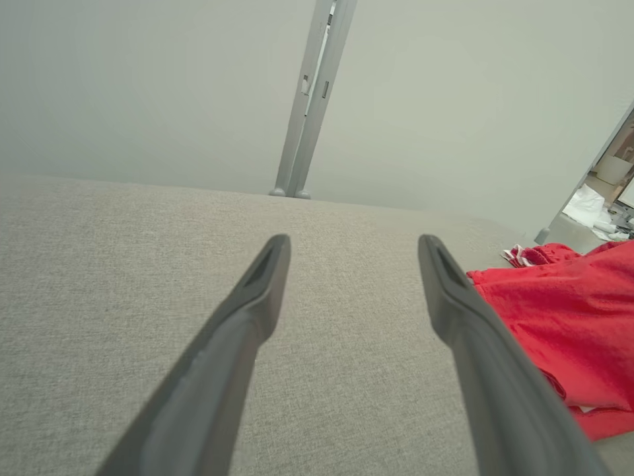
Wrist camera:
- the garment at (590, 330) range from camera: 28.6 cm.
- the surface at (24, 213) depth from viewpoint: 30.0 cm.
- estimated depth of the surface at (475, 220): 61.7 cm.
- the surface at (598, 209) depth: 227.6 cm.
